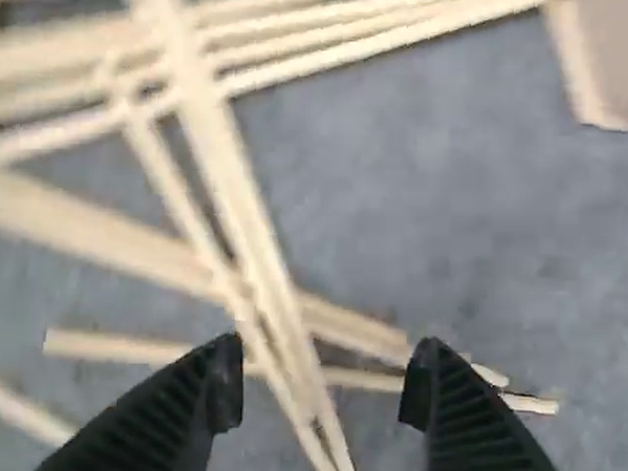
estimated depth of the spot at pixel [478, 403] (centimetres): 10.6
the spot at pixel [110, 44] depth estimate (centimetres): 17.2
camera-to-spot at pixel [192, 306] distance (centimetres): 19.2
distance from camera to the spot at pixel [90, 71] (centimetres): 17.1
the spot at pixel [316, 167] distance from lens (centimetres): 20.0
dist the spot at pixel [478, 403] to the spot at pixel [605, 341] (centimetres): 16.7
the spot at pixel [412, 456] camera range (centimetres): 22.5
